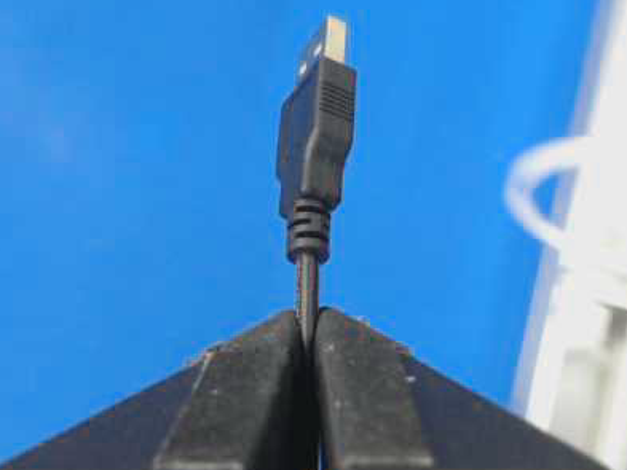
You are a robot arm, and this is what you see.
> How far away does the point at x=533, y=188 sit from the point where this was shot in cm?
28.1
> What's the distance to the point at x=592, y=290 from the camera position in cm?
23.3
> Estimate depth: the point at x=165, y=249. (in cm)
26.8
